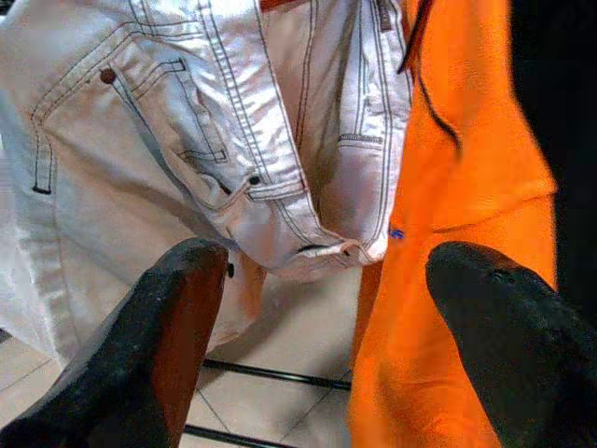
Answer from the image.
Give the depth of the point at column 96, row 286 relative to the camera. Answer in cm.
Depth: 25.0 cm.
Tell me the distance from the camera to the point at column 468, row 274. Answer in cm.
8.4 cm.
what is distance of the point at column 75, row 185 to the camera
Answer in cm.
The depth is 21.2 cm.
